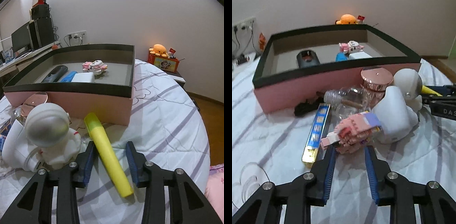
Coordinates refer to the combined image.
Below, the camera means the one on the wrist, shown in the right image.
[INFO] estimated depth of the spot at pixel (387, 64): 19.8 cm
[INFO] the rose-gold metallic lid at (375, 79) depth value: 16.7 cm
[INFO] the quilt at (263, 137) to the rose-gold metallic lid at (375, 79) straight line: 16.3 cm
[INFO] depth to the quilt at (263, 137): 15.4 cm
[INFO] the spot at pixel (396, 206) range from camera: 5.1 cm
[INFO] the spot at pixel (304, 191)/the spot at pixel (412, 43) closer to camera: The spot at pixel (304, 191)
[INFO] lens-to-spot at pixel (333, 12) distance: 107.0 cm
